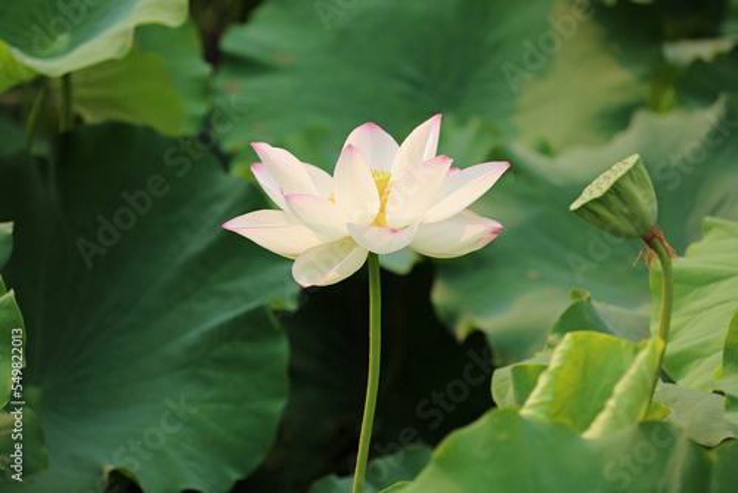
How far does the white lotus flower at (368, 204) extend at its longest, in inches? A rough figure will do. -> about 9 inches
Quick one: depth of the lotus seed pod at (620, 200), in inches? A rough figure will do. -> about 36 inches
